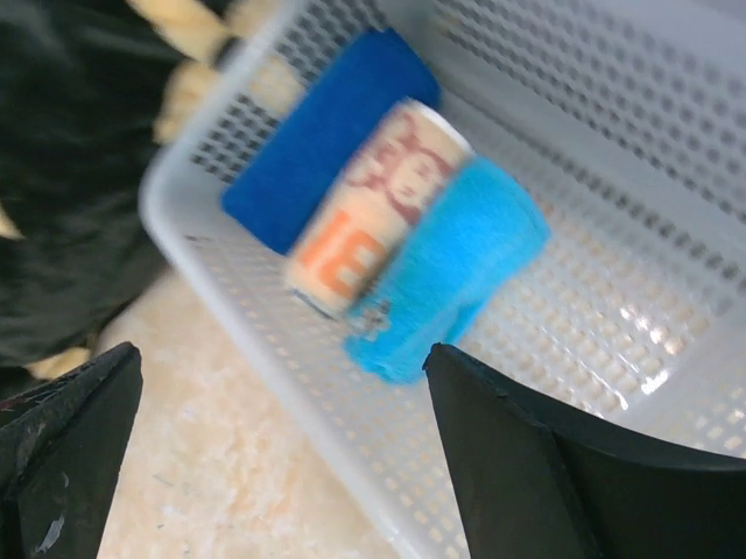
(1) How far is the white perforated plastic basket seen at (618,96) laterally from where the fingertips are, in centimeters? Round it.
Solution: Right: 18 cm.
(2) The towel seen at (480,233) sideways from the fingers: how far, in centimeters? Round it.
Solution: Right: 10 cm.
(3) how far do I still have to push forward to be even with the white perforated plastic basket
Give it in centimeters. Round it.
Solution: Approx. 17 cm.
